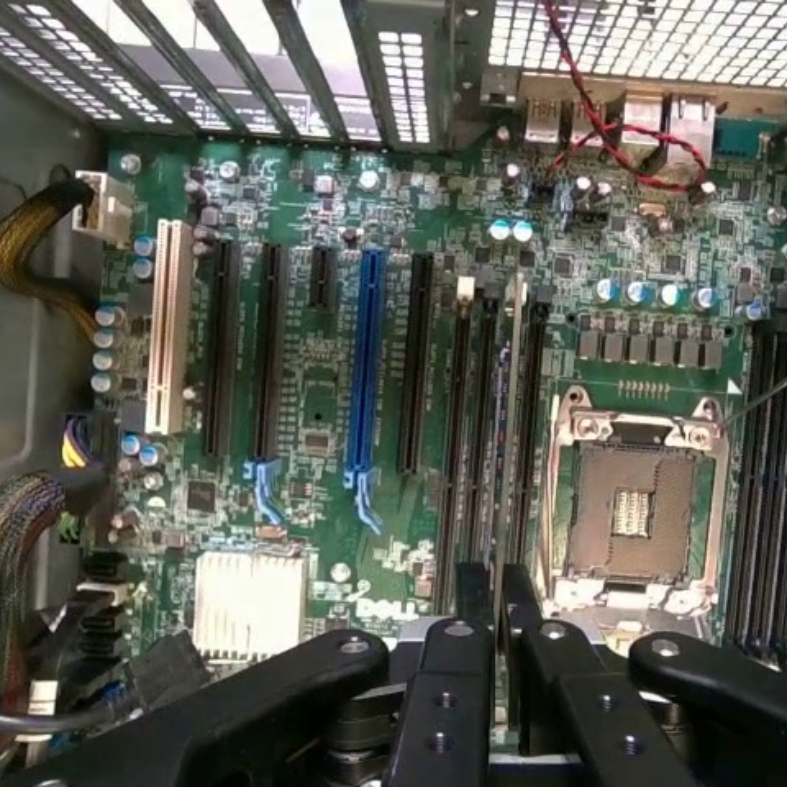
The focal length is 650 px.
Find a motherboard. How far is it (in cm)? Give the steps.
Pixel: (382, 369)
Opposite edges: (96, 404), (765, 383)
Size in pixels = √((765 - 96)² + (404 - 383)²) = 669 px
Actual size ≈ 28.1 cm
Distance = focal length · actual size / size in pixels = 650 · 28.1 / 669 = 27.3 cm
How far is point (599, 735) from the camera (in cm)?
7.8
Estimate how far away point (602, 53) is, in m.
0.214
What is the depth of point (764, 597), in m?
0.271
